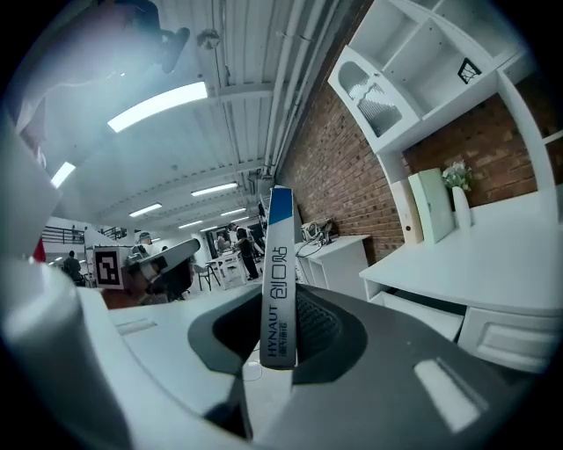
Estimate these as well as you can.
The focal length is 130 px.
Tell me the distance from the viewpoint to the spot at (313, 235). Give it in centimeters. 150.8
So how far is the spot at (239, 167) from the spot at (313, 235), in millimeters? 2527
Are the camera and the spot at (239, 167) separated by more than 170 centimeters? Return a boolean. True
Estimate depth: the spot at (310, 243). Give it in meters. 1.546
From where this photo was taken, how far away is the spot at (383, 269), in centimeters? 42.5
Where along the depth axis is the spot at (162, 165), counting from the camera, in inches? 80.4
